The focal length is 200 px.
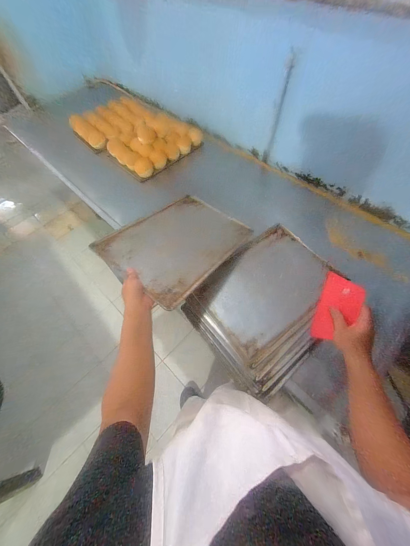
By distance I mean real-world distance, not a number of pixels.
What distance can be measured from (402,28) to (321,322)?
859 mm

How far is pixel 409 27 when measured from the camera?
0.557 m

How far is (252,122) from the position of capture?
3.364ft

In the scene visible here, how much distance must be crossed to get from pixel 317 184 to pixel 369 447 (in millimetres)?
968

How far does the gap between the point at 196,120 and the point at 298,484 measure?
1631 mm

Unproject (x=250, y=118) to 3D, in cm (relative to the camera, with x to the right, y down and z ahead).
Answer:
(23.0, -78.5, 102.3)

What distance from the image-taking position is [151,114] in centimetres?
118.9

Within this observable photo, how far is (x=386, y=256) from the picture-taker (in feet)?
2.382

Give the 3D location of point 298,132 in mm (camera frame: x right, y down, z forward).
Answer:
(423, -638, 915)

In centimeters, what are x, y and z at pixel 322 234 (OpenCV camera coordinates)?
(51.5, -16.6, 88.0)

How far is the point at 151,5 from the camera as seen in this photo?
3.490ft

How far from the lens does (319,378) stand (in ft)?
1.874

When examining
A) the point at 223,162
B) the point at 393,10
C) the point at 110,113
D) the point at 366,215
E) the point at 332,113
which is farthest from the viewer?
the point at 110,113

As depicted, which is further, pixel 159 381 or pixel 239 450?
pixel 159 381

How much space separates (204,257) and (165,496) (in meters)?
0.512

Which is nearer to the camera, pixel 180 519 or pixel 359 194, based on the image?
pixel 180 519

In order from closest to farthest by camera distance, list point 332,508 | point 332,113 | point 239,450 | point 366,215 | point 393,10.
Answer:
point 332,508 → point 239,450 → point 393,10 → point 332,113 → point 366,215

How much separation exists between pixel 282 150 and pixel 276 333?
2.919 ft

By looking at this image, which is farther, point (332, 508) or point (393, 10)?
point (393, 10)

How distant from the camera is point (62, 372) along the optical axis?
1.678 m

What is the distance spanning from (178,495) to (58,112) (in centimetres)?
211.2

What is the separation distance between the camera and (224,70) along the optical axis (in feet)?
3.287

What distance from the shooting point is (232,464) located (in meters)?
0.209
